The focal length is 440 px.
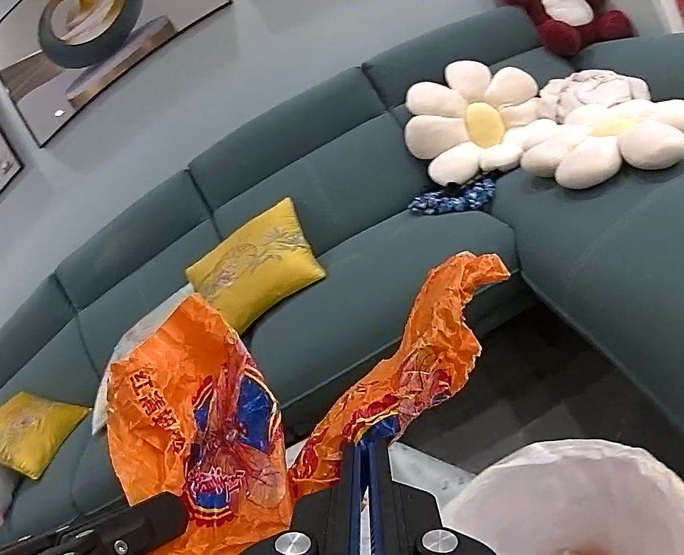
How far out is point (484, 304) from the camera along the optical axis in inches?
37.76

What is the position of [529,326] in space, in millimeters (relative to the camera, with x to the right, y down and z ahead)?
(551, 132, 1215)

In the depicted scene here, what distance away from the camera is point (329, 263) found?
1.24m

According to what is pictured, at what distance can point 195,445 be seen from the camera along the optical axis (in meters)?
0.17

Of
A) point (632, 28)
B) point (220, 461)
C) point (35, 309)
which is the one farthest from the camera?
point (35, 309)

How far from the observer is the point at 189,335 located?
0.683 feet

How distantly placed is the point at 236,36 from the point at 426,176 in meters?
0.91

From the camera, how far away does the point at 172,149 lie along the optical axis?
61.48 inches

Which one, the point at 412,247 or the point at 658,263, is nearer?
the point at 658,263

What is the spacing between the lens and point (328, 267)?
120.1 cm

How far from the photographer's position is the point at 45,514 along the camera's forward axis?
3.383 feet

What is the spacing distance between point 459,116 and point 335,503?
144.2cm

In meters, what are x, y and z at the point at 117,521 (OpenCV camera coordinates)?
(-0.082, 0.083, 0.124)

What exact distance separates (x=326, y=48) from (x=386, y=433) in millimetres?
1684

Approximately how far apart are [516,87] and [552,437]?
1114 millimetres

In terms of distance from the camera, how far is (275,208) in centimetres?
140.0

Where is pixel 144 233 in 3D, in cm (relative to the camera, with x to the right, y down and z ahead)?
(-73.0, -18.3, 153.3)

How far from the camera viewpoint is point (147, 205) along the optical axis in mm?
1532

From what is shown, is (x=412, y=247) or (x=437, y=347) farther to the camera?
(x=412, y=247)

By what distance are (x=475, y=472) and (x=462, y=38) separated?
1.45 meters

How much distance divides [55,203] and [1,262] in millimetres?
426

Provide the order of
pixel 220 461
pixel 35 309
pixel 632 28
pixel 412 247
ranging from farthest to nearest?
pixel 35 309 > pixel 632 28 > pixel 412 247 > pixel 220 461

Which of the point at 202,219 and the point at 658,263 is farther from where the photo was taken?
the point at 202,219
